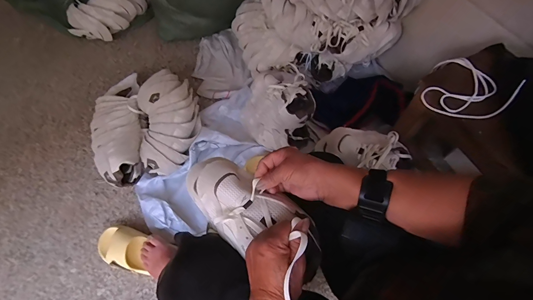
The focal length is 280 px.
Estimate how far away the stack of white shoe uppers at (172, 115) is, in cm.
93.4
